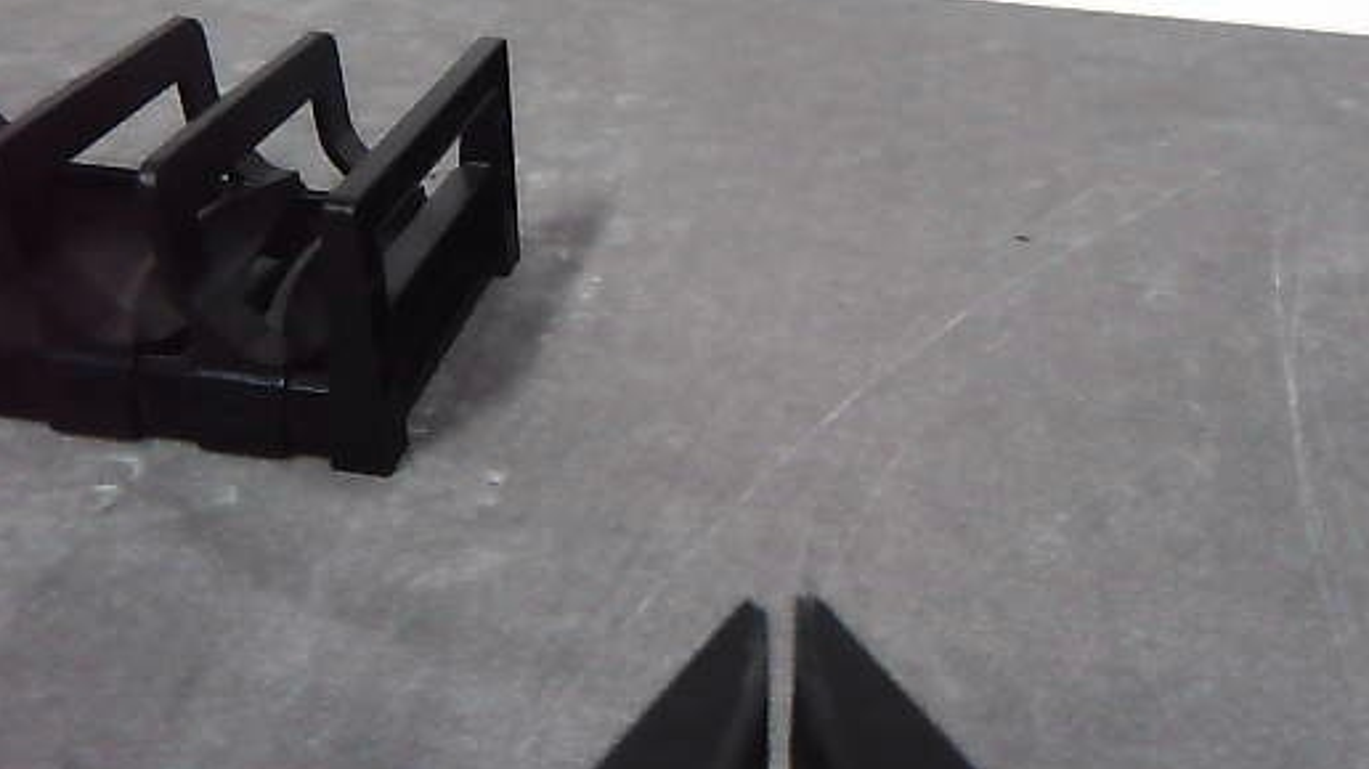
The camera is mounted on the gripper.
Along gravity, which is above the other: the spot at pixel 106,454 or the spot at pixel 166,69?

It's the spot at pixel 166,69.

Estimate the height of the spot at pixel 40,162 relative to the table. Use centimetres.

Its height is 7 cm.

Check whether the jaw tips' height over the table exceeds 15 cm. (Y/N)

N

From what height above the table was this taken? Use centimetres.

It's 21 cm up.

